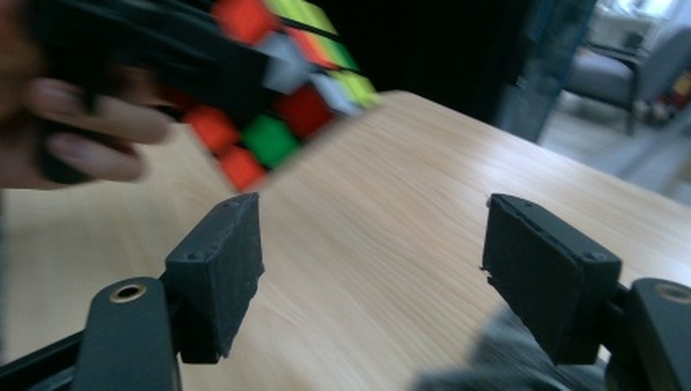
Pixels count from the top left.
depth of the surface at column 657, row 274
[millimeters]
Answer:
~298mm.
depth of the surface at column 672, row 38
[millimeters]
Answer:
~2507mm.
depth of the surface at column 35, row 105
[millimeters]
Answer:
~146mm.
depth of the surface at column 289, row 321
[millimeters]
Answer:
~222mm.
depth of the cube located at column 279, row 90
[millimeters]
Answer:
~120mm.
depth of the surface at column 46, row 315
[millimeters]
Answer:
~208mm.
